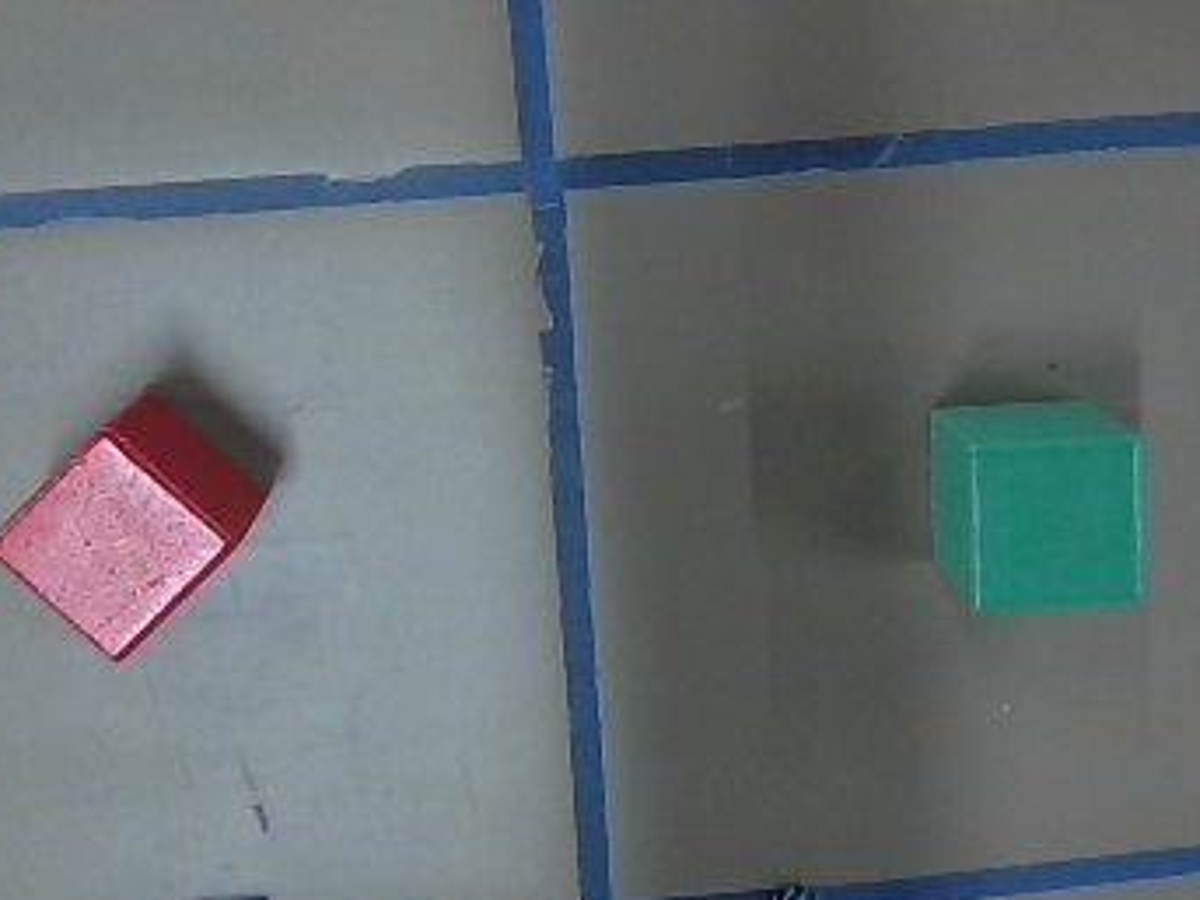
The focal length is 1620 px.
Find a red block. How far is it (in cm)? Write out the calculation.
Location: (145, 509)
Edges: (53, 603), (211, 445)
Apparent size = √((211 - 53)² + (603 - 445)²) = 223 px
Actual size ≈ 6.3 cm
Distance = focal length · actual size / apparent size = 1620 · 6.3 / 223 = 45.8 cm
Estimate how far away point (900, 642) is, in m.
0.512
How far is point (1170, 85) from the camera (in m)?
0.487
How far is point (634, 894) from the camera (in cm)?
52.1
